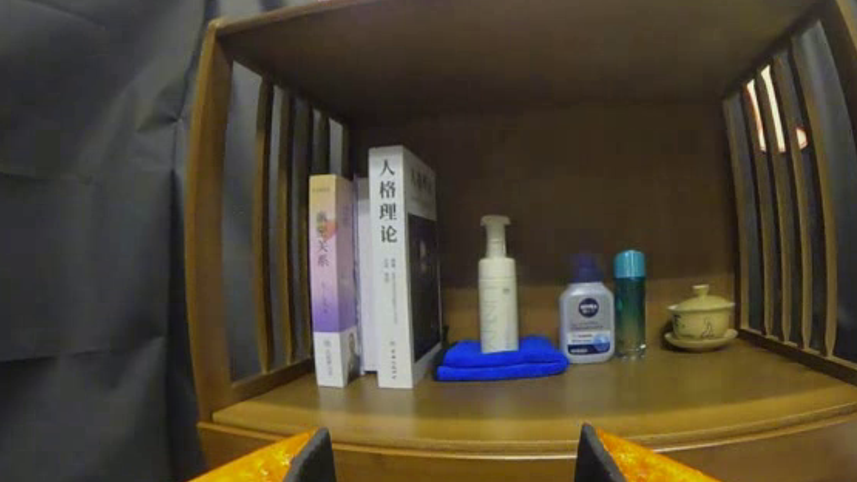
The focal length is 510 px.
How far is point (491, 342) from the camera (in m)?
0.540
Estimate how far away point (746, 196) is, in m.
0.573
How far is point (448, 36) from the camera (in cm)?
43.3
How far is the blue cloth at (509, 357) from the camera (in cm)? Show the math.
Actual size ≈ 12.1 cm
Edges: (441, 364), (562, 353)
Size in pixels = √((562 - 441)² + (364 - 353)²) = 121 px
Distance from the camera = focal length × actual size / size in pixels = 510 × 12.1 / 121 = 51.0 cm
